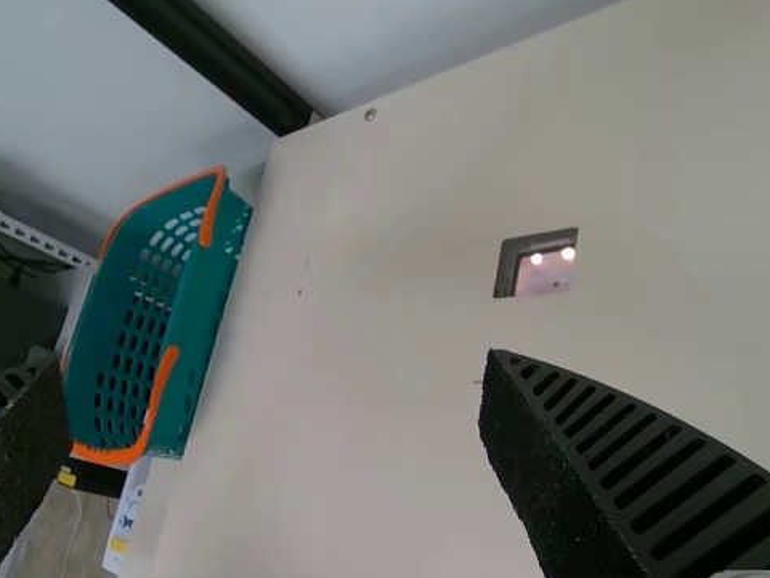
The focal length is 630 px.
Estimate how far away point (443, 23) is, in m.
0.63
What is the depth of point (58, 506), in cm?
252.6
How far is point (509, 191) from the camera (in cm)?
51.3
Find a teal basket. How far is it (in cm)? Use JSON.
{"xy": [143, 341], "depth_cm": 93.6}
